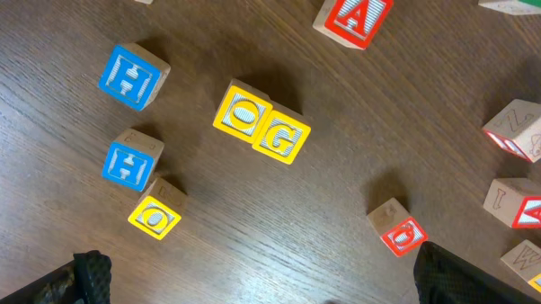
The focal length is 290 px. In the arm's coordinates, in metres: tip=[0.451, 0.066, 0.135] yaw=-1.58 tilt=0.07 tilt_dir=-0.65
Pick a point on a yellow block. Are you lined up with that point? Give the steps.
Yellow block: pixel (284, 133)
Going straight down, the gripper lands at: (246, 146)
Offset right in the image ≈ 0.027 m
Offset up in the image ≈ 0.008 m
Image right, in the arm's axes = (cos(yaw), sin(yaw)) = (cos(-1.58), sin(-1.58)) = (-0.009, -1.000)
Image up, in the arm's axes = (-sin(yaw), cos(yaw)) = (1.000, -0.009)
Move = offset right × image right + offset up × image up = 0.027 × (-0.009, -1.000) + 0.008 × (1.000, -0.009) = (0.008, -0.027) m
Goal = tip + move = (0.451, 0.066) + (0.008, -0.027) = (0.459, 0.039) m
Distance to move = √(0.008² + (-0.027)²) = 0.028 m
Lined up (within 0.02 m)? 0.028 ≥ 0.02, so no
